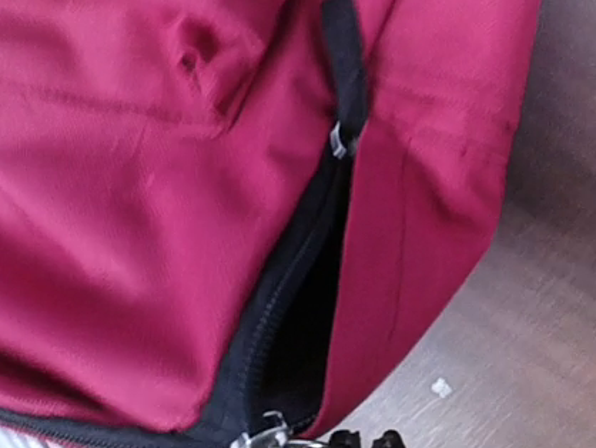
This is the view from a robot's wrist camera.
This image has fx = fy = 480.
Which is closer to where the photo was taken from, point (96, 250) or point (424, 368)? point (96, 250)
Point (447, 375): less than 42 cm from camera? yes
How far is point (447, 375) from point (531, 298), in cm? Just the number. 5.0
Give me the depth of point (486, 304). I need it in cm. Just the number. 19.2
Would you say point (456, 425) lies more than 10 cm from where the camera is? yes
